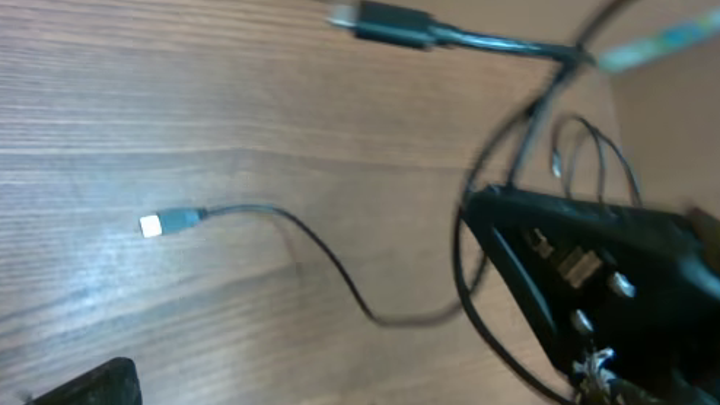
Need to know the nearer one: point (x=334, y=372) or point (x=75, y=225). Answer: Point (x=75, y=225).
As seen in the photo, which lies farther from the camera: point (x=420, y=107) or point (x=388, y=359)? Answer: Point (x=420, y=107).
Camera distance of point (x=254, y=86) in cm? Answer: 42.7 centimeters.
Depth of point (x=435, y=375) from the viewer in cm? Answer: 48.1 centimeters.
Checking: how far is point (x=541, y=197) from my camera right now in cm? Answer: 18.7 centimeters.
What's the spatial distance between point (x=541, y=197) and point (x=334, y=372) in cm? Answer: 29.4 centimeters.
